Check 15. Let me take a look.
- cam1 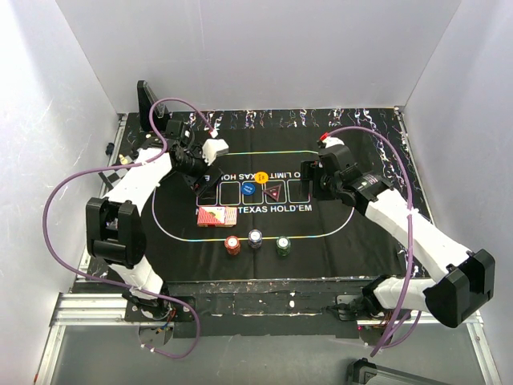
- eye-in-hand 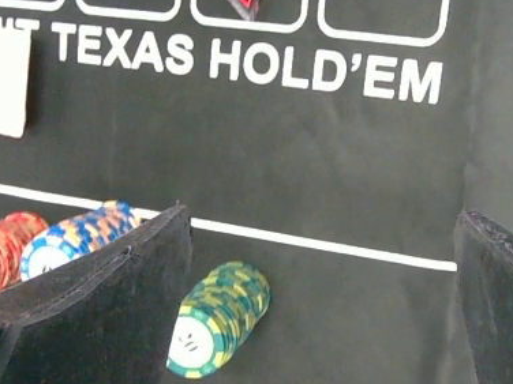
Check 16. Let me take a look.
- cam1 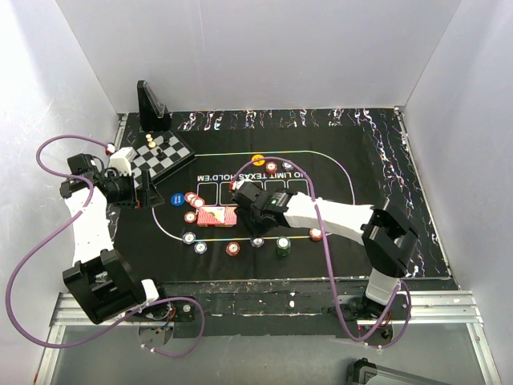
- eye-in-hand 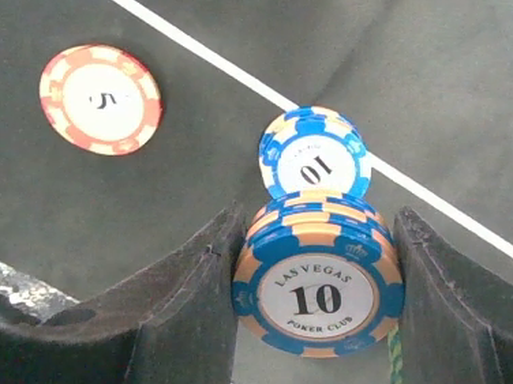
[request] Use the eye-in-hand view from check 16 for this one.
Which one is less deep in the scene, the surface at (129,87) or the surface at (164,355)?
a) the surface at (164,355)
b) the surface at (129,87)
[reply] a
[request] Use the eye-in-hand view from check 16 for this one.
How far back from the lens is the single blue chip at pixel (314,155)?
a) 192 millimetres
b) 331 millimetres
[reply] a
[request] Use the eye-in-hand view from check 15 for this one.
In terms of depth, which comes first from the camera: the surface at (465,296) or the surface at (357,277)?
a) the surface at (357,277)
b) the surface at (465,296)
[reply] b
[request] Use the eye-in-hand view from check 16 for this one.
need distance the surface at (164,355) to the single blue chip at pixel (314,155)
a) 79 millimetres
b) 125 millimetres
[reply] b
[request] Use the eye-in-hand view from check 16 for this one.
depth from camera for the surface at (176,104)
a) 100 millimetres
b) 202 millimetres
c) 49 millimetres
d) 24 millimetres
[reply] b
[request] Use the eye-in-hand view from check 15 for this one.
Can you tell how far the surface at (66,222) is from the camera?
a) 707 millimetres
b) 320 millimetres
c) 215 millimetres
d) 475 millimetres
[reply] b
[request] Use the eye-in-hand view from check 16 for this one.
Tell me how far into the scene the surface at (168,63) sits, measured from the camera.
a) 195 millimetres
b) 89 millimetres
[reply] a
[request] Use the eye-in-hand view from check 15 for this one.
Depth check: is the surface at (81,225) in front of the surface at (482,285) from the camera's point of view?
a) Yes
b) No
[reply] b
